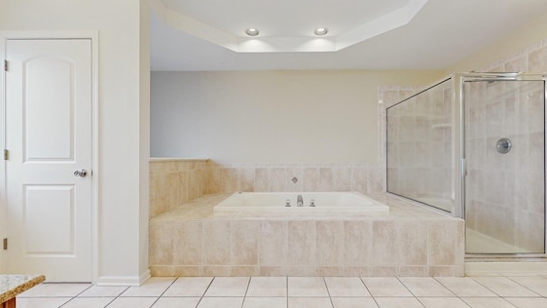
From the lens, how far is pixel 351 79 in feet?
13.5

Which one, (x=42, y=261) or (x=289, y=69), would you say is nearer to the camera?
(x=42, y=261)

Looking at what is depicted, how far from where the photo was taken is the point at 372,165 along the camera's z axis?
13.4ft

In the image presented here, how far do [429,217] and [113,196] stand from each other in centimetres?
254

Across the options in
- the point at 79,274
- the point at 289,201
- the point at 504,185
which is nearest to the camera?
the point at 79,274

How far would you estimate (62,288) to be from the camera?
7.29ft

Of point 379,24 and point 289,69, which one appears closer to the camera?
point 379,24

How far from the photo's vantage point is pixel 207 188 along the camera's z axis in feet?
13.4

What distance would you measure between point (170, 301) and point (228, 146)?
2.38 meters

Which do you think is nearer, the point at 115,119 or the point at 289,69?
the point at 115,119

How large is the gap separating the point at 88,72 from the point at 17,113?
63cm

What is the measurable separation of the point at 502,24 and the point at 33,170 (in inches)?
163

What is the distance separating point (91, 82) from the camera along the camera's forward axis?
230 cm

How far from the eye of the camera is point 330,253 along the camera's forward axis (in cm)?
242

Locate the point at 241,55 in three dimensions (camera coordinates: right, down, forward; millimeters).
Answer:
(-367, -1152, 3531)

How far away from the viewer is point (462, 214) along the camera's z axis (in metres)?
2.49

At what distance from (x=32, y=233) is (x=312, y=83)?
133 inches

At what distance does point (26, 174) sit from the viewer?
2305 mm

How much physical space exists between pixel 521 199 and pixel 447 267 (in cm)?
107

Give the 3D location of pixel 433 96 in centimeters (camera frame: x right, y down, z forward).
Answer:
(160, -58, 299)

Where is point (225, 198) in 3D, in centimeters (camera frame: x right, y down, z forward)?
(-58, 54, 364)

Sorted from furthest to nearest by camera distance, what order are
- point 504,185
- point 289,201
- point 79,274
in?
1. point 289,201
2. point 504,185
3. point 79,274

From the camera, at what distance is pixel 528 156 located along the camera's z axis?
2.67 metres
